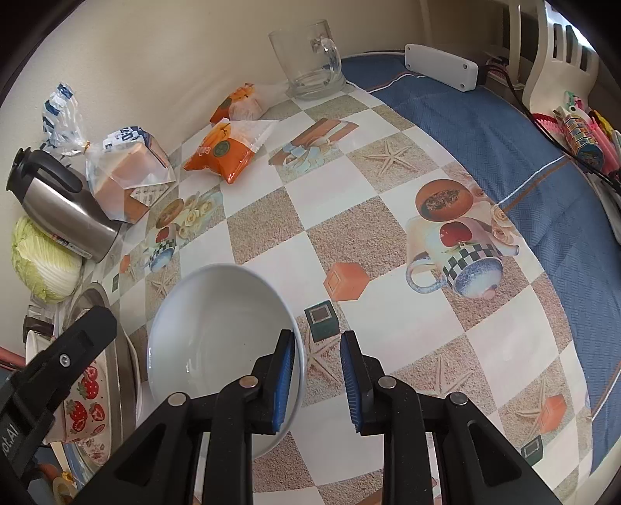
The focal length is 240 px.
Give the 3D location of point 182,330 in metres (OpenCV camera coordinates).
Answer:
(-0.092, 0.040, 0.145)

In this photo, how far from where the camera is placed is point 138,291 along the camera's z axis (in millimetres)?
231

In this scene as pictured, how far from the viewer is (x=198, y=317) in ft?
0.488

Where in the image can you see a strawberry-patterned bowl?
[84,404]

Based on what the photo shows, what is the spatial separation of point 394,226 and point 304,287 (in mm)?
80

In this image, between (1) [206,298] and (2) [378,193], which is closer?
(1) [206,298]

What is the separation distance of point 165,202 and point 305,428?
318 millimetres

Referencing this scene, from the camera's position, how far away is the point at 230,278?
0.134 metres

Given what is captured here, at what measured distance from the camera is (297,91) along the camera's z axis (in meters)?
0.269

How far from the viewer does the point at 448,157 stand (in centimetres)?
17.4

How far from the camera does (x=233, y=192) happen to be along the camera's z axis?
0.232 meters

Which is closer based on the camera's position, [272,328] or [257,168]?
[272,328]

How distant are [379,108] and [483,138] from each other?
123mm

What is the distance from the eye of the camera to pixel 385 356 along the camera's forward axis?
13.8cm

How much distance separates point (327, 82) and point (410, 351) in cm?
32.9

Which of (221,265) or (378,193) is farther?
(378,193)

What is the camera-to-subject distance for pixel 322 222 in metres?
0.185

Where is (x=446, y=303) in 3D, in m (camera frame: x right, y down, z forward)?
(0.086, 0.019, 0.138)

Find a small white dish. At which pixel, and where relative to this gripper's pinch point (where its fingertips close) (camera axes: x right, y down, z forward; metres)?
(217,330), offset (-0.069, 0.003, 0.024)
